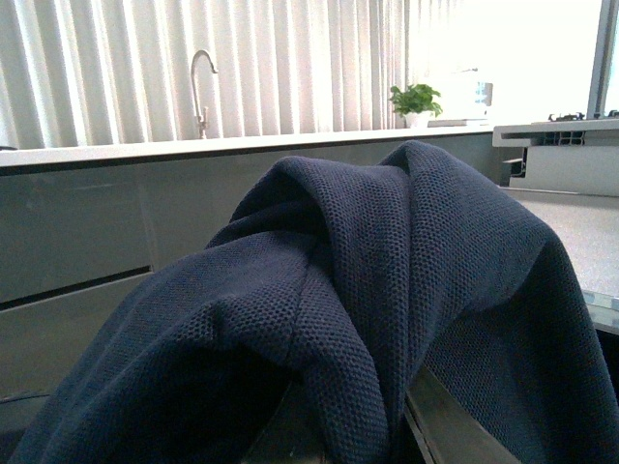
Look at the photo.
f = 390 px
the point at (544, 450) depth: 103 millimetres
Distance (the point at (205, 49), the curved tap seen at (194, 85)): 193 millimetres
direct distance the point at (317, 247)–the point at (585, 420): 85 millimetres
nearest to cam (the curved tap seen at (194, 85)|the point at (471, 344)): the point at (471, 344)
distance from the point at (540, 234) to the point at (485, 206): 19 millimetres
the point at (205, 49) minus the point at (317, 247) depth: 1687 millimetres
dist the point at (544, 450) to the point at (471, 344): 35 millimetres
